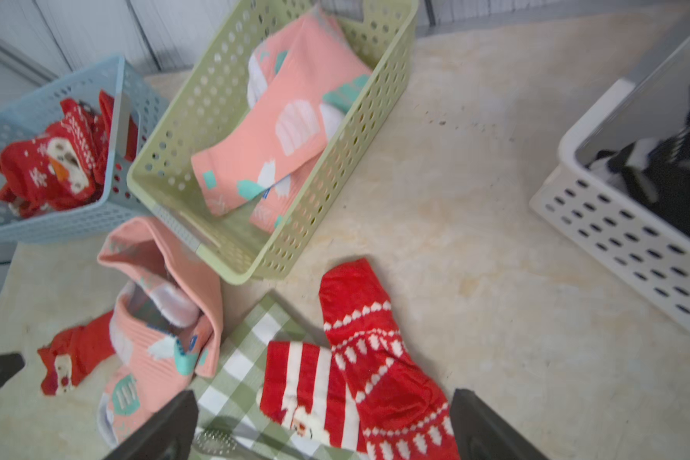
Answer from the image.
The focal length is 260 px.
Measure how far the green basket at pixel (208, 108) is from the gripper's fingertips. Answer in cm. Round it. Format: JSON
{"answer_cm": 35}
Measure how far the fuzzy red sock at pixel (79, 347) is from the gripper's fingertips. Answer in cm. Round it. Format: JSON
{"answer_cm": 44}
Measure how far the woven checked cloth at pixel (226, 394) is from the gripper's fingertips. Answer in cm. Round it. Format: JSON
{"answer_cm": 24}
